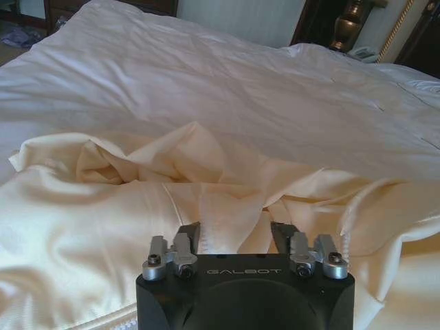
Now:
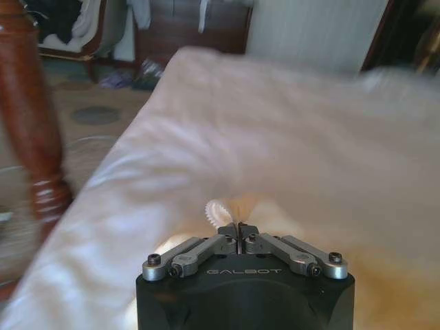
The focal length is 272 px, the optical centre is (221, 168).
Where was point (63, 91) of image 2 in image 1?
out of view
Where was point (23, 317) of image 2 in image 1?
out of view
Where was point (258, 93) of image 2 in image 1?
[177, 45]
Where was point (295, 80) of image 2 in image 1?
[219, 41]
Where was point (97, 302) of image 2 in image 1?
out of view
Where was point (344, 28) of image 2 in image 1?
[273, 8]
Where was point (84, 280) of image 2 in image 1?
out of view
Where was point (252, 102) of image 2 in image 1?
[169, 51]
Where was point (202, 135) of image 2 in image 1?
[105, 71]
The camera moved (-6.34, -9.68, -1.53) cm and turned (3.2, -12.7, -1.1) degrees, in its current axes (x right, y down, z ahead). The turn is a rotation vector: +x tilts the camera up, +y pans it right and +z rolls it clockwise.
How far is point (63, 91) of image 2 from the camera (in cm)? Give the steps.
In image 1: out of view, so can't triangulate
Estimated depth ≈ 229.4 cm
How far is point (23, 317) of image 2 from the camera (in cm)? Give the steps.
In image 1: out of view, so can't triangulate
Estimated depth ≈ 26.6 cm
